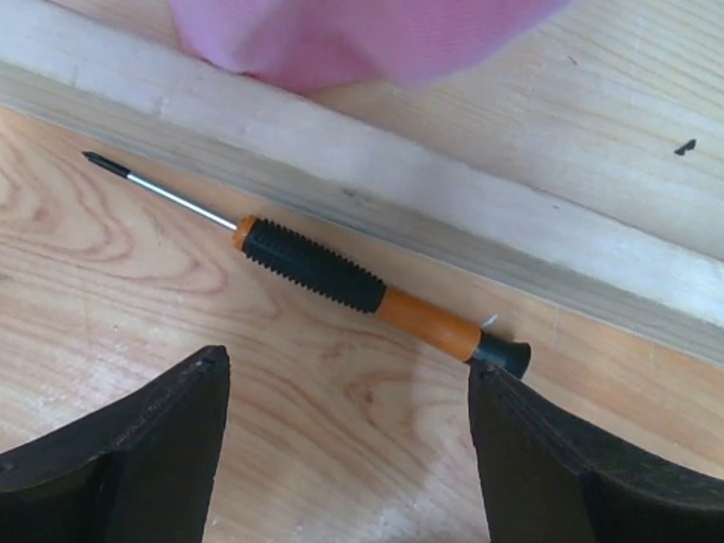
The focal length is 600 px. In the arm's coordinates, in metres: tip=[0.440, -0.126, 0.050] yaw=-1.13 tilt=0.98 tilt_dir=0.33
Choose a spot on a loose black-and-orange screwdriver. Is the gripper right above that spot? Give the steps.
Loose black-and-orange screwdriver: pixel (311, 268)
Spot straight below the gripper: (331, 366)
Offset right in the image ≈ -0.009 m
Offset up in the image ≈ 0.028 m
Image right, in the arm's axes = (cos(yaw), sin(yaw)) = (cos(-1.13), sin(-1.13)) = (0.427, -0.904)
Image up, in the arm's axes = (-sin(yaw), cos(yaw)) = (0.904, 0.427)
Move = offset right * image right + offset up * image up = -0.009 * (0.427, -0.904) + 0.028 * (0.904, 0.427) = (0.021, 0.020) m
New position = tip + move = (0.440, -0.126) + (0.021, 0.020) = (0.461, -0.106) m
Length of the move = sqrt(0.021^2 + 0.020^2) = 0.029 m
Lined up (within 0.02 m)? 0.029 >= 0.02, so no
